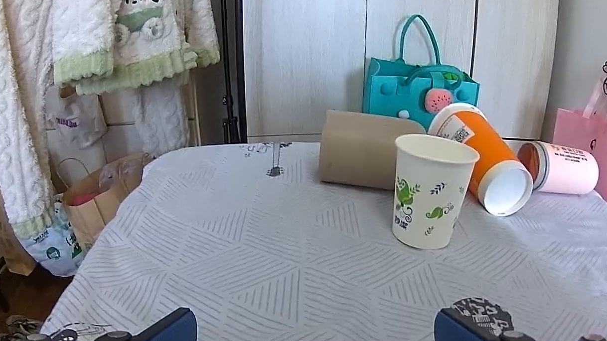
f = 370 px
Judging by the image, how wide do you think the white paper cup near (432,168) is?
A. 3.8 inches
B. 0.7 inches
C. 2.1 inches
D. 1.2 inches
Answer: C.
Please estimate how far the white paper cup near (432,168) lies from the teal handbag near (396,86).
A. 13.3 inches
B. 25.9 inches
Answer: B.
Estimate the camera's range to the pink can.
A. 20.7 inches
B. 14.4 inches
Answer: B.
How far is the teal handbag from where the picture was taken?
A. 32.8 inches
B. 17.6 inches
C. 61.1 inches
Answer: A.
